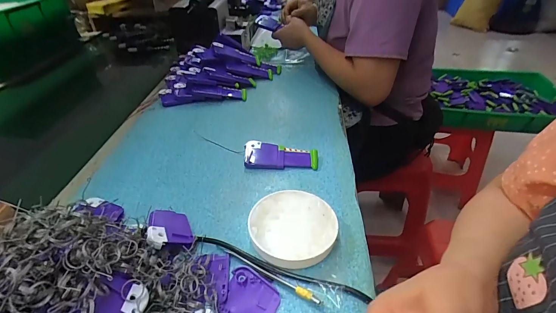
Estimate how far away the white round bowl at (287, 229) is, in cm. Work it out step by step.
Endpoints: (247, 228), (339, 228)
Physical span ≈ 11.4 cm
Span in the image = 339 - 247 = 92 px
Focal length ≈ 300 px
Depth = focal length × physical span / span in the image = 300 × 11.4 / 92 = 37.2 cm
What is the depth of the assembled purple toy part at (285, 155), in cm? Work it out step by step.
Endpoints: (244, 154), (318, 156)
Physical span ≈ 12.2 cm
Span in the image = √((318 - 244)² + (156 - 154)²) = 74 px
Depth = focal length × physical span / span in the image = 300 × 12.2 / 74 = 49.5 cm
